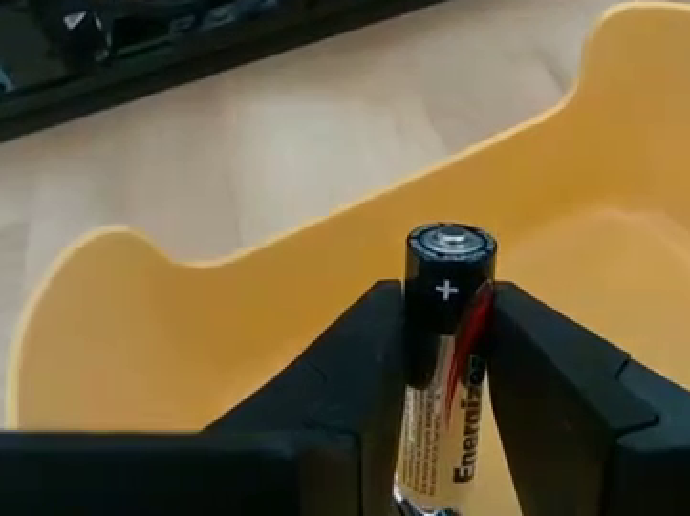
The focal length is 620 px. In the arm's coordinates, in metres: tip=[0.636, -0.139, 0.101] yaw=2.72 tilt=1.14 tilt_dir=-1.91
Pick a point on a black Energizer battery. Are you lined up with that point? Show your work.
Black Energizer battery: at (444, 350)
Where the gripper would land, going straight down: (456, 307)
Gap right in the picture ~ -0.002 m
Gap up in the picture ~ -0.013 m
Picture right, in the arm's axes = (cos(yaw), sin(yaw)) = (cos(2.72), sin(2.72)) = (-0.912, 0.409)
Picture up, in the arm's axes = (-sin(yaw), cos(yaw)) = (-0.409, -0.912)
Move = gap right * picture right + gap up * picture up = -0.002 * (-0.912, 0.409) + (-0.013) * (-0.409, -0.912) = (0.007, 0.011) m
Target = tip + move = (0.636, -0.139) + (0.007, 0.011) = (0.643, -0.128) m
Length of the move = sqrt(0.007**2 + 0.011**2) = 0.013 m
Lined up (within 0.02 m)? 0.013 < 0.02, so yes
